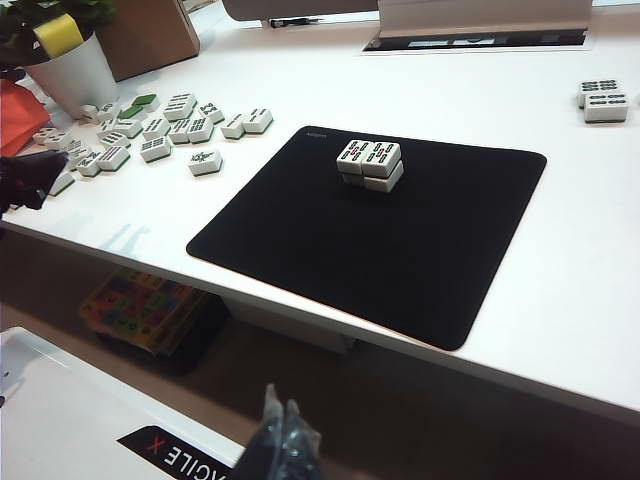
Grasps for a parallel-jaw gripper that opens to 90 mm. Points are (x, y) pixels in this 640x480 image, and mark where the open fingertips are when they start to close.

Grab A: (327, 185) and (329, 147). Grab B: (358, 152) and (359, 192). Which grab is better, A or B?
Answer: B

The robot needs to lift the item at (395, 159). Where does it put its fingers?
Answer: [[334, 175], [397, 187]]

